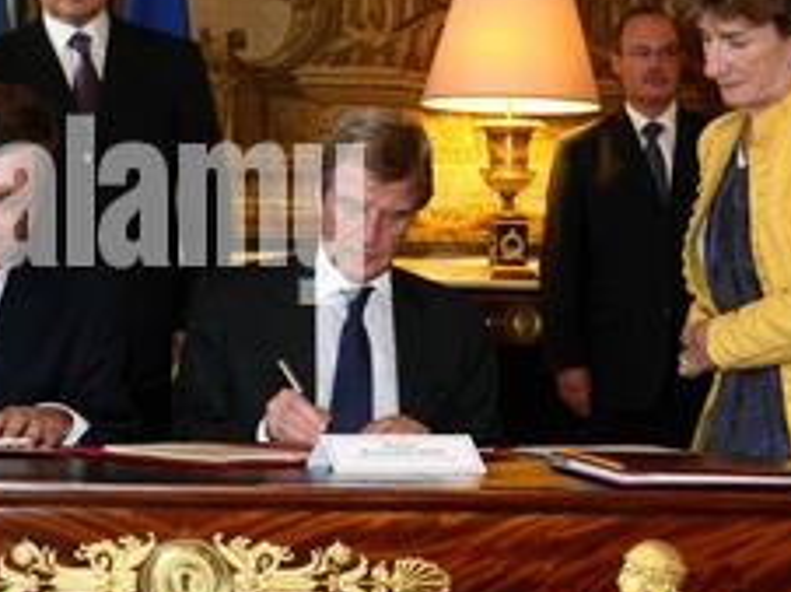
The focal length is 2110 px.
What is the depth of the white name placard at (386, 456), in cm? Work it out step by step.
Endpoints: (308, 458), (482, 458)
True size: about 20.2 cm
Size in the image = 482 - 308 = 174 px
Distance from the camera = focal length * true size / size in the image = 2110 * 20.2 / 174 = 245.0 cm
